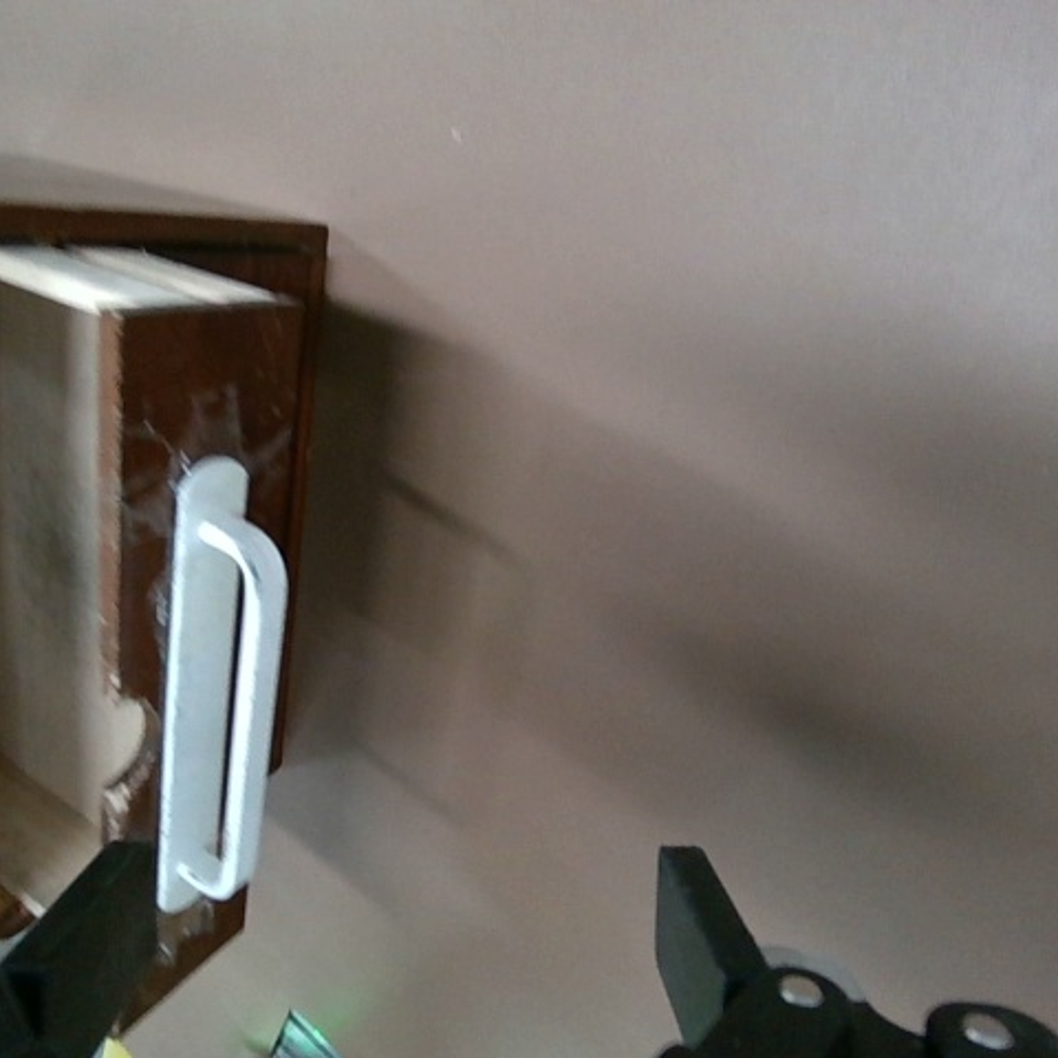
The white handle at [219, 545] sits 12 inches from the camera.
